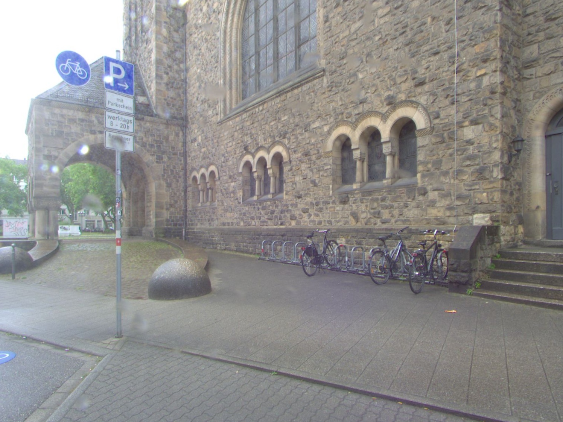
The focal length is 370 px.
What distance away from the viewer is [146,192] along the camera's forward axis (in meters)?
20.6

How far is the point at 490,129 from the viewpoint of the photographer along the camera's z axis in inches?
303

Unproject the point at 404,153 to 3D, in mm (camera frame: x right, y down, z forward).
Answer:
(3188, -1431, 9786)

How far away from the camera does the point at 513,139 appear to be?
7.86m

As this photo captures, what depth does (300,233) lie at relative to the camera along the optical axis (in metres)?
12.2

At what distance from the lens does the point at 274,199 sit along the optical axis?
13.7 m

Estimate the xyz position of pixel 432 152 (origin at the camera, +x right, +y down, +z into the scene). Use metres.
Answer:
(3.49, -1.31, 8.72)

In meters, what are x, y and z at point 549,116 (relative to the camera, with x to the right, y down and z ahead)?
(5.54, -1.88, 7.91)

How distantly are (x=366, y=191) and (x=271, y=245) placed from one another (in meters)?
4.22

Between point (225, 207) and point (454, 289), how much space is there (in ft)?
37.5

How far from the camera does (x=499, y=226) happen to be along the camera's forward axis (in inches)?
290

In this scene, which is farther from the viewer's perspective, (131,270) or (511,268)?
(131,270)

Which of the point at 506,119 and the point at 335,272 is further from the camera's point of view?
the point at 335,272

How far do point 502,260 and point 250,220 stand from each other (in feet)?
31.3

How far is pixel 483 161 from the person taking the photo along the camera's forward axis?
7.80 metres

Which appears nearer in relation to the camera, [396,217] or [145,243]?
[396,217]

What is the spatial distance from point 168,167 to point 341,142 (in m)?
11.5

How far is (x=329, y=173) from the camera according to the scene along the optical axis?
11.4m

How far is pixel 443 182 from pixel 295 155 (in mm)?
5455

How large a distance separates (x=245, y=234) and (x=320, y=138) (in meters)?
5.25

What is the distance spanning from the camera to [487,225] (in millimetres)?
7695

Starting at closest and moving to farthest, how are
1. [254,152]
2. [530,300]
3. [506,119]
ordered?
[530,300] < [506,119] < [254,152]

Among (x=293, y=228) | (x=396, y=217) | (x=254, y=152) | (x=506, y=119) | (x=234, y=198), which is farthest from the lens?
(x=234, y=198)
